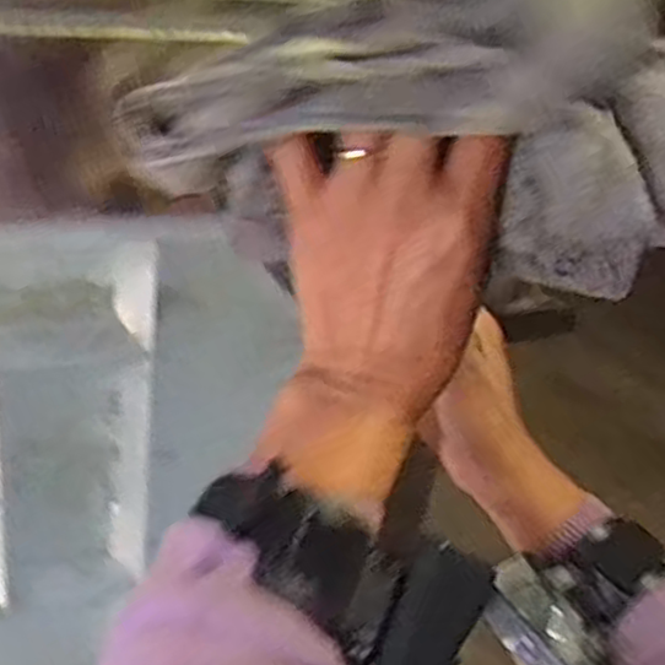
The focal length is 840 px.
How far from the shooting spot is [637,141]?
30.1 cm

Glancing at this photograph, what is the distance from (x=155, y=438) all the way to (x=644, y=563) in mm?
243

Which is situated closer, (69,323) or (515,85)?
(515,85)

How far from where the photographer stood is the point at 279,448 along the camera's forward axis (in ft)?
1.03

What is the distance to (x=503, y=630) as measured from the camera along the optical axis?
0.40 metres

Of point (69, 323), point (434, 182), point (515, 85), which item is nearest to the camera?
point (515, 85)

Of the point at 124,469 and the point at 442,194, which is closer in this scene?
the point at 442,194

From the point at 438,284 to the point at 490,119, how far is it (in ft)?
0.22

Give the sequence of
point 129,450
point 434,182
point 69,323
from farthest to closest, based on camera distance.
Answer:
point 129,450, point 69,323, point 434,182

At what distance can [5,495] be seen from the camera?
39.9 cm

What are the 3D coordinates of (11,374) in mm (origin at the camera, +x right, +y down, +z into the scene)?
(-143, 19, 368)

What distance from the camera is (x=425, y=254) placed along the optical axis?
0.31m

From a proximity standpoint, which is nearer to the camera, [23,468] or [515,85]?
[515,85]

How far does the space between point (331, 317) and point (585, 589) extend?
19.2 cm

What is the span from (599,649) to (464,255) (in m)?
0.20

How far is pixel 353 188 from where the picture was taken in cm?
31.1

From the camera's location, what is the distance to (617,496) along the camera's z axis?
226.2 cm

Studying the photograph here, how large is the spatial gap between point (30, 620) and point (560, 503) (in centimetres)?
28.2

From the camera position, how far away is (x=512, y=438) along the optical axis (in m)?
0.45

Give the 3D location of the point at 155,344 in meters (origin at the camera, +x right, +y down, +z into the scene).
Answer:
(-0.082, 0.005, 0.389)

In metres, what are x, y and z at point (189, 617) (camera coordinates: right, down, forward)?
(-0.045, 0.090, 0.269)

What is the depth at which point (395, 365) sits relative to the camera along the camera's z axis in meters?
0.32

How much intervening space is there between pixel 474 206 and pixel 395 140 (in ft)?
0.12
